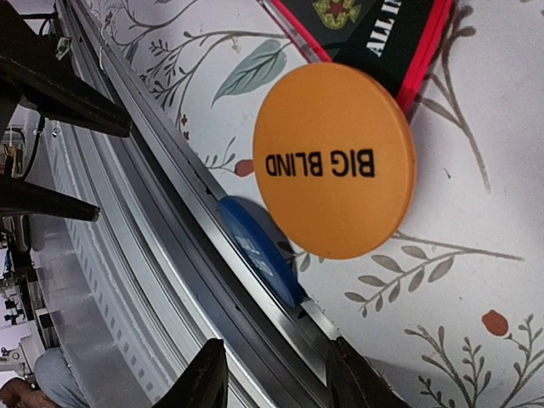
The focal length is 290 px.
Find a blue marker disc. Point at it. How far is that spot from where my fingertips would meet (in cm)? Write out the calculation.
Where the fingertips would meet: pixel (277, 350), depth ≈ 9.3 cm
Blue marker disc: pixel (257, 246), depth ≈ 9.0 cm
Forward = object depth - fingertip depth = 9.0 - 9.3 = -0.3 cm
Right of the fingertips ≈ -0.6 cm
Down from the fingertips ≈ -3.8 cm
Straight-line distance = √(forward² + right² + down²) = √((-0.3)² + (-0.6)² + (-3.8)²) = 3.9 cm
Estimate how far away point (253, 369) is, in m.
0.10
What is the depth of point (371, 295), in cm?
7.3
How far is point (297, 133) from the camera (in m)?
0.07
